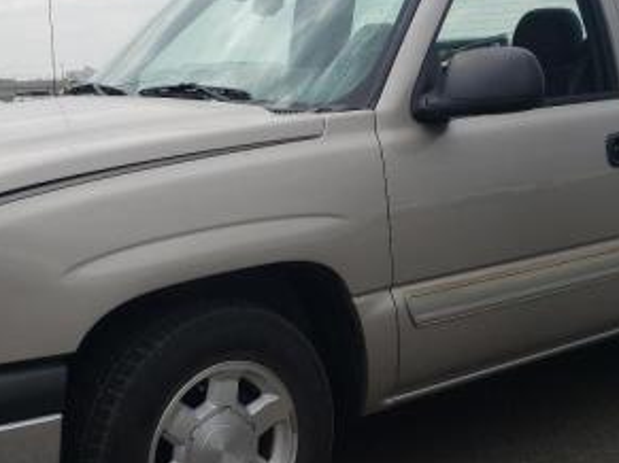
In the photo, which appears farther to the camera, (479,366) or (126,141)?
(479,366)

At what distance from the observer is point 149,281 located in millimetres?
2741

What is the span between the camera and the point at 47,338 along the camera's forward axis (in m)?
2.60

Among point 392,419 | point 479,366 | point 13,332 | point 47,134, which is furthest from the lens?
point 392,419

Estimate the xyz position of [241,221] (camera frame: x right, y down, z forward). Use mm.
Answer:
(-177, -24, 2938)

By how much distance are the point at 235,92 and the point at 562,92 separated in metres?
1.23

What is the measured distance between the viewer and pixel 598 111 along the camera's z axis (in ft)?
12.9

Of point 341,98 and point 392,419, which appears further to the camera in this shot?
point 392,419

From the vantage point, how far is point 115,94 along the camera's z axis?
158 inches

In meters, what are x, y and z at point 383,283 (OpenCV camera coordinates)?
(0.22, 0.15, 3.27)

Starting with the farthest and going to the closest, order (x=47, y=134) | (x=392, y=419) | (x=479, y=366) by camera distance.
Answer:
1. (x=392, y=419)
2. (x=479, y=366)
3. (x=47, y=134)

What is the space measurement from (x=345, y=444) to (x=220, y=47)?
1.55 metres

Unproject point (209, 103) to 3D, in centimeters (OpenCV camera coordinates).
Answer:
(-31, -40, 352)

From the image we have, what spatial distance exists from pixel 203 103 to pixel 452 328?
40.9 inches

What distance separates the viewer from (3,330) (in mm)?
2548

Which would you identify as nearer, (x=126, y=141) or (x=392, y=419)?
(x=126, y=141)

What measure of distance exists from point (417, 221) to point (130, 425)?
108 centimetres

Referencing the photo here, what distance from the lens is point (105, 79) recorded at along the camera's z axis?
4.21 meters

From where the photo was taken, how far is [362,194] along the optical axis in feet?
10.5

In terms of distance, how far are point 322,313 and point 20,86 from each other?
1461cm

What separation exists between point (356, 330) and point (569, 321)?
0.98 metres

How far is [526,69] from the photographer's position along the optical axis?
3.28 m

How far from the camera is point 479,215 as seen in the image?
3493 millimetres
